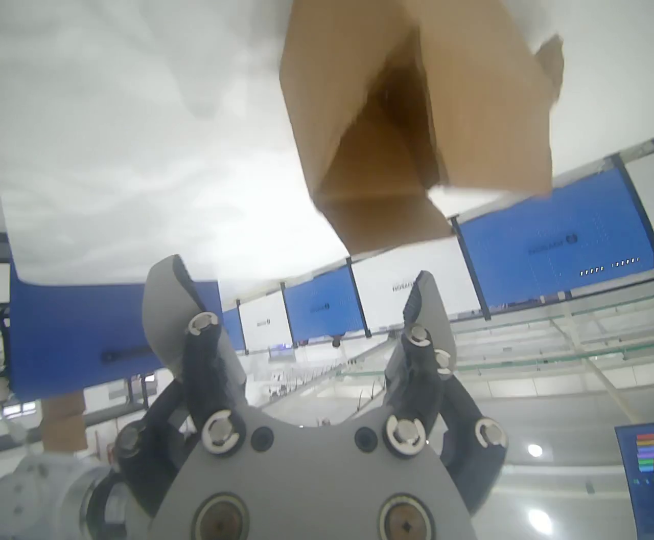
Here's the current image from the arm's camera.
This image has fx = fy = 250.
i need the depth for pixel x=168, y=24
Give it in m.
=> Its depth is about 0.099 metres.
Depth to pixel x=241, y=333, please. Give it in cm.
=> 498.8 centimetres, roughly.
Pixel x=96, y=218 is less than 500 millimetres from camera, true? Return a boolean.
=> true
